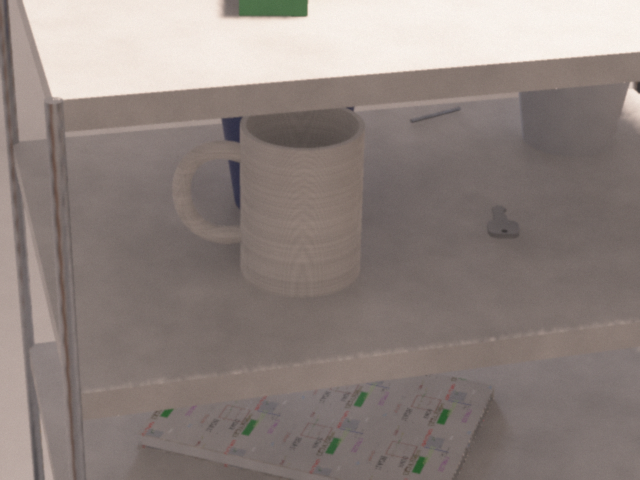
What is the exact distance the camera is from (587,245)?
35.49 inches

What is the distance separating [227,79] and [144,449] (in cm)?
34.4

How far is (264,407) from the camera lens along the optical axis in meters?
1.003

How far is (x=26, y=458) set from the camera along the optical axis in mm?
3096

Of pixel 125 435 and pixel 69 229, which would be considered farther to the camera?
pixel 125 435

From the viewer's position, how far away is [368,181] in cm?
97.1

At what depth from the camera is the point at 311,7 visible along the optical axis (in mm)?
796

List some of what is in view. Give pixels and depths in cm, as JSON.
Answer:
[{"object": "key", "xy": [502, 225], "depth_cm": 91.5}]

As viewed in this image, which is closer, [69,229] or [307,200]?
[69,229]

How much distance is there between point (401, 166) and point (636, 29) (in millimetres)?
246

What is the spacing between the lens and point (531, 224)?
0.923m

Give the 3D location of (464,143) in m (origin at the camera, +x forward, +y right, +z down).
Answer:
(1.024, 0.095, -0.063)

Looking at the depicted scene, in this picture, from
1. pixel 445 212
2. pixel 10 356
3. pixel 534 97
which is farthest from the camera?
pixel 10 356

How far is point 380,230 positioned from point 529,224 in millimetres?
89

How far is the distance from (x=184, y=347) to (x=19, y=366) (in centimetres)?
267.1

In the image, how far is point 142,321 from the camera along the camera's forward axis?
0.816 m

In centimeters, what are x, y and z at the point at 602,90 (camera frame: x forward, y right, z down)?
(98.3, 17.7, -9.4)

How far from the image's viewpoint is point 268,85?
0.707m
